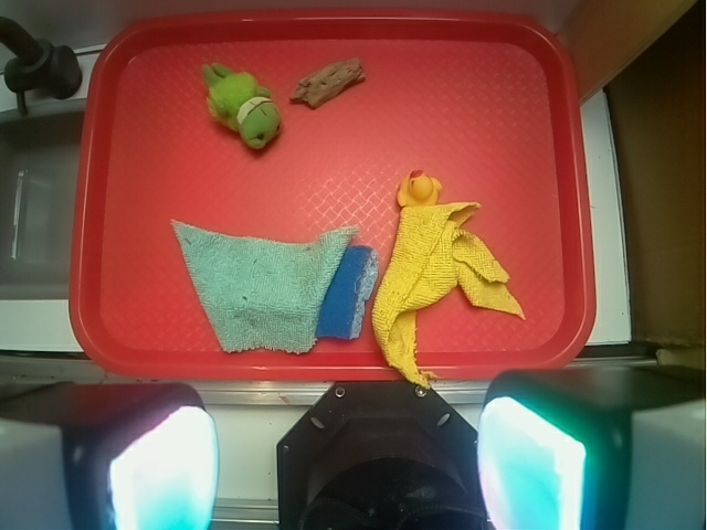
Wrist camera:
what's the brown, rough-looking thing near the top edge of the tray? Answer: it looks like a small piece of wood or bark.
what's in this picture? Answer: a red tray seen from above holds a green plush toy, a piece of wood, a small rubber duck, two cloths and a blue sponge-like item, with the gripper's glowing fingers at the bottom.
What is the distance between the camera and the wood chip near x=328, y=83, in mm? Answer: Roughly 305 millimetres
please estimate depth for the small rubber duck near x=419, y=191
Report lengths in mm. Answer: Roughly 281 millimetres
